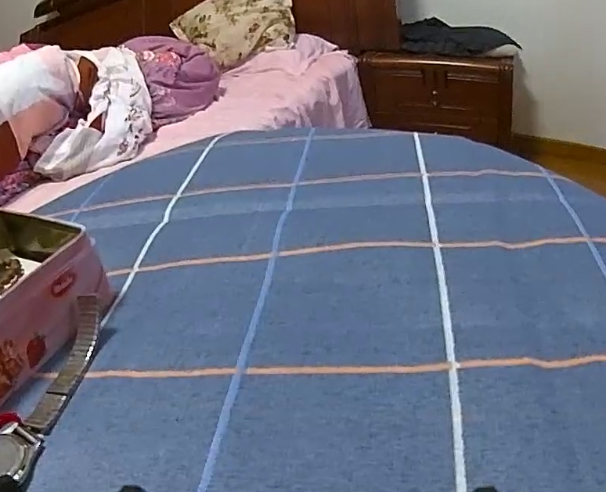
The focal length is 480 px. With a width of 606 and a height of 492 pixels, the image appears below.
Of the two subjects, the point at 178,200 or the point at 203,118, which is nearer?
the point at 178,200

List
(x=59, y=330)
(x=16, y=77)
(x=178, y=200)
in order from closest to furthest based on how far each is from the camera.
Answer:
(x=59, y=330)
(x=178, y=200)
(x=16, y=77)

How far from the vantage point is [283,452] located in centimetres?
16.4

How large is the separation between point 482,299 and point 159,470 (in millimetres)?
163

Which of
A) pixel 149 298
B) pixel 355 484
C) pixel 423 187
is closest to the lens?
pixel 355 484

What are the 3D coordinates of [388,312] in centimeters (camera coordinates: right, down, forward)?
(4.0, 3.0, 22.1)

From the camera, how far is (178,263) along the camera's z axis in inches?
11.27

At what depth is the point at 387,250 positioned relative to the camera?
0.263 meters

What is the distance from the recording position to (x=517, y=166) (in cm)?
33.1

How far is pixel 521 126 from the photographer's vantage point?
6.113 feet

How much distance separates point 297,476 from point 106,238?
0.806 feet

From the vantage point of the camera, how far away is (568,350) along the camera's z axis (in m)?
0.181

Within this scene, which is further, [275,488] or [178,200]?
[178,200]

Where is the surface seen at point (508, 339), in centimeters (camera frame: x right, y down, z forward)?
(8.9, 3.7, 19.3)

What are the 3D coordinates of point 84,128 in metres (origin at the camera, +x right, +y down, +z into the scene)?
(-0.474, -0.285, 0.978)

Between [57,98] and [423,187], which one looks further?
[57,98]

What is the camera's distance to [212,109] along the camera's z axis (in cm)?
123.4

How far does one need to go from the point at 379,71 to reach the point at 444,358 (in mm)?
1568

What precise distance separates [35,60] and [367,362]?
1.129 metres

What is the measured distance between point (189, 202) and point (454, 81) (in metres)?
1.404

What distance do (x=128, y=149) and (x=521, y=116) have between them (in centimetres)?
157.1

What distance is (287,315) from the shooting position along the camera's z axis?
9.06 inches

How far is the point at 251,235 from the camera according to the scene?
29.8 cm
